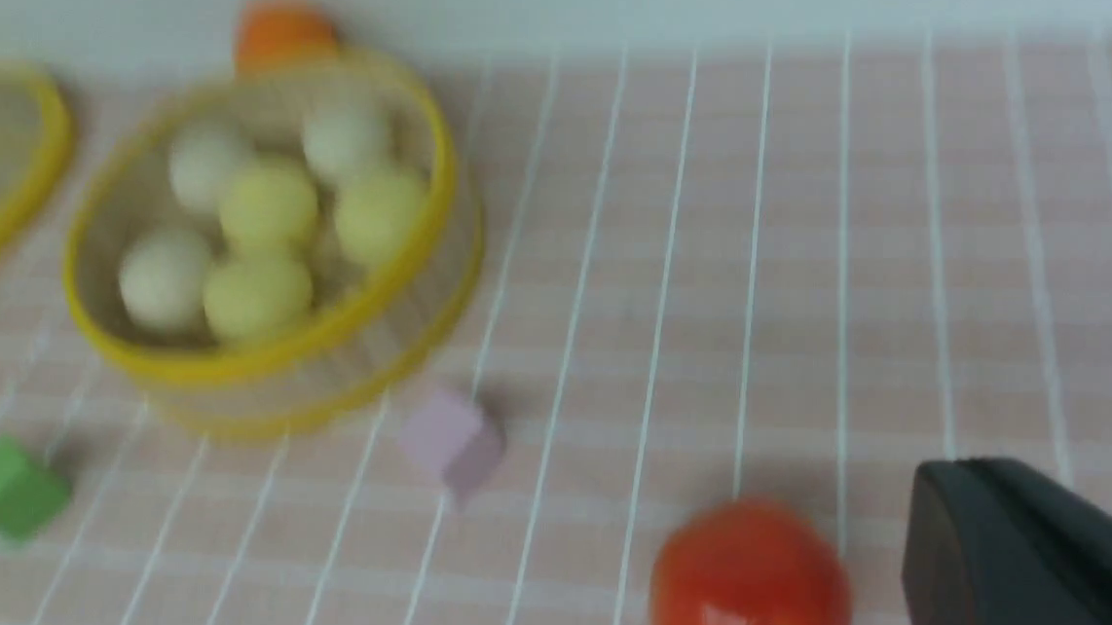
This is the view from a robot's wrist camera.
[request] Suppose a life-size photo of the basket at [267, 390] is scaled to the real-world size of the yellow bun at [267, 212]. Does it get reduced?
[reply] yes
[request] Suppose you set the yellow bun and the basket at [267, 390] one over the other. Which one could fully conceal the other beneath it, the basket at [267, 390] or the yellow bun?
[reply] the basket
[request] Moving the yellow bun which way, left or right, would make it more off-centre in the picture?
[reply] left
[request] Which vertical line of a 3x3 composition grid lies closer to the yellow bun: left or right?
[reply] left
